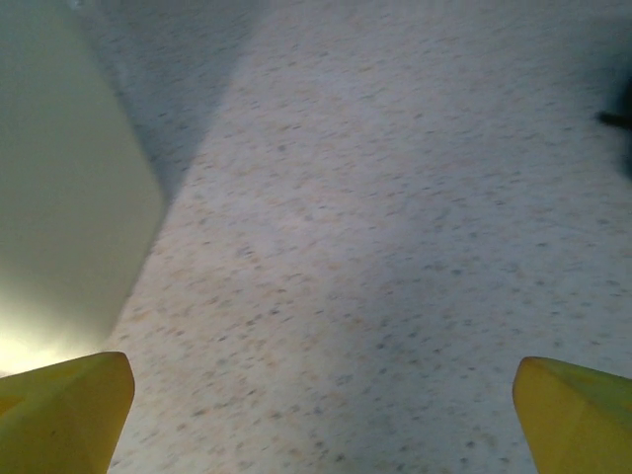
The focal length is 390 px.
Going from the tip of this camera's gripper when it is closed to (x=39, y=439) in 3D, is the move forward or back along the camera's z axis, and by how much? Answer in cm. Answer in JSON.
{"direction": "back", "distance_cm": 2.7}

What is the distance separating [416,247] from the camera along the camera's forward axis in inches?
8.06

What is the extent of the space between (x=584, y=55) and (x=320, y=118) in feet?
0.694

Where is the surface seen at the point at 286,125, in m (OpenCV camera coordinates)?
(-0.020, -0.074, 0.258)

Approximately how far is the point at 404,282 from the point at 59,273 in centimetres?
15.3

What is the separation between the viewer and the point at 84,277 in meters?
0.166

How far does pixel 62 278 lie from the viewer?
0.504 feet

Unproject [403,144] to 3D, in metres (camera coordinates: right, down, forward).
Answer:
(0.056, -0.059, 0.245)

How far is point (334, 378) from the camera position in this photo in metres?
0.170

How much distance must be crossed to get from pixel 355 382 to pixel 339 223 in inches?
3.34

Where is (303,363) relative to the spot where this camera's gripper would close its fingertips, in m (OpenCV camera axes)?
(-0.007, 0.024, 0.081)

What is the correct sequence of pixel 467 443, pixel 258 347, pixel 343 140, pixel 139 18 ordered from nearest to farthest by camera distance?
pixel 467 443, pixel 258 347, pixel 343 140, pixel 139 18

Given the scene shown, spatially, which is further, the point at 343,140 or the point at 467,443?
the point at 343,140

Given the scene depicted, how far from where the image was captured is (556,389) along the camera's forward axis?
0.255ft

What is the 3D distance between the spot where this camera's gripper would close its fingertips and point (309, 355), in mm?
86

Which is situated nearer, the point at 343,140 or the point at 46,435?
the point at 46,435

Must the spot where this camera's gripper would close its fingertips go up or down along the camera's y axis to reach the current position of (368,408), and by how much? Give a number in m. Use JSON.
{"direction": "down", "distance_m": 0.039}

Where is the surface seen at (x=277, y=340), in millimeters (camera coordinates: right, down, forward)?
(-18, 49, 180)

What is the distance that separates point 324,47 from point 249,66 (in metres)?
0.062

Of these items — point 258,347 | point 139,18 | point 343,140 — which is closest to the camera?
point 258,347

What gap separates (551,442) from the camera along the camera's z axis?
79 millimetres

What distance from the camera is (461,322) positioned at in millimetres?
182

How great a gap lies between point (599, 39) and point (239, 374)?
36.1 cm

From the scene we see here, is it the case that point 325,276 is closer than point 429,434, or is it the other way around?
point 429,434

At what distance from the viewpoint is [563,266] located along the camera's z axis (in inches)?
7.71

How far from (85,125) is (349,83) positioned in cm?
18.5

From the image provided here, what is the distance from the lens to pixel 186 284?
0.647ft
